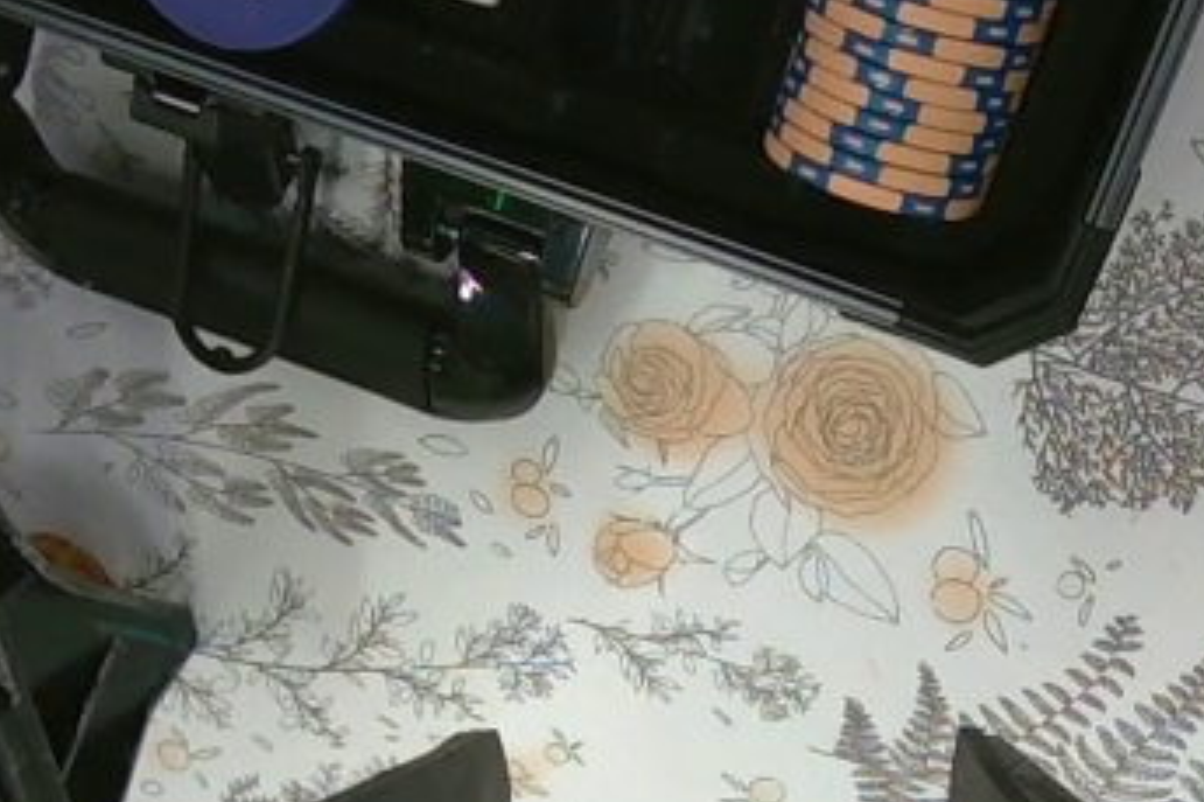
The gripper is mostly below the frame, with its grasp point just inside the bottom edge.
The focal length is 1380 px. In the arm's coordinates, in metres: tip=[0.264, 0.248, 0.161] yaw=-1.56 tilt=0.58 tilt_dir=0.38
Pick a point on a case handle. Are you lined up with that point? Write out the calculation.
Case handle: at (264, 253)
Where the gripper would land: (893, 450)
Error right in the image ≈ -0.128 m
Error up in the image ≈ 0.041 m
Image right, in the arm's axes = (cos(yaw), sin(yaw)) = (cos(-1.56), sin(-1.56)) = (0.011, -1.000)
Image up, in the arm's axes = (-sin(yaw), cos(yaw)) = (1.000, 0.011)
Move = error right × image right + error up × image up = -0.128 × (0.011, -1.000) + 0.041 × (1.000, 0.011) = (0.040, 0.128) m
Target = tip + move = (0.264, 0.248) + (0.040, 0.128) = (0.304, 0.376) m
Length of the move = √(0.040² + 0.128²) = 0.134 m
Lined up (within 0.02 m)? 0.134 ≥ 0.02, so no
